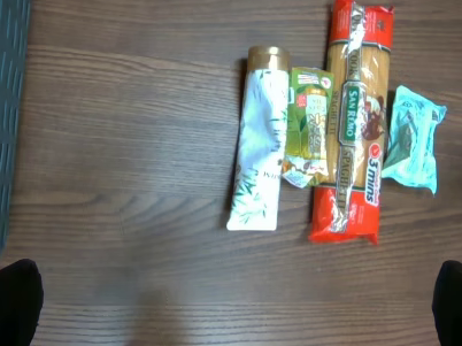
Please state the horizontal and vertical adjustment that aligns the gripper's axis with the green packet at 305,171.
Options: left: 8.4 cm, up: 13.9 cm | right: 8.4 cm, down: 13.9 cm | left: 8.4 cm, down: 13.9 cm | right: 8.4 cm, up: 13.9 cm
right: 8.4 cm, down: 13.9 cm
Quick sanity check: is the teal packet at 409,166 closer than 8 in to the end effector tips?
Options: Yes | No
No
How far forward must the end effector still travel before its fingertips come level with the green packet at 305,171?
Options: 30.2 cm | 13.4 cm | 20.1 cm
30.2 cm
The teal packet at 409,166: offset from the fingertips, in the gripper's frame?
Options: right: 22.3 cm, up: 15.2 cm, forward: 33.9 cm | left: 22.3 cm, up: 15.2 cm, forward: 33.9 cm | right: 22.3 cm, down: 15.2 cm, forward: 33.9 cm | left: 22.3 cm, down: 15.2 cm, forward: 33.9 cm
right: 22.3 cm, down: 15.2 cm, forward: 33.9 cm
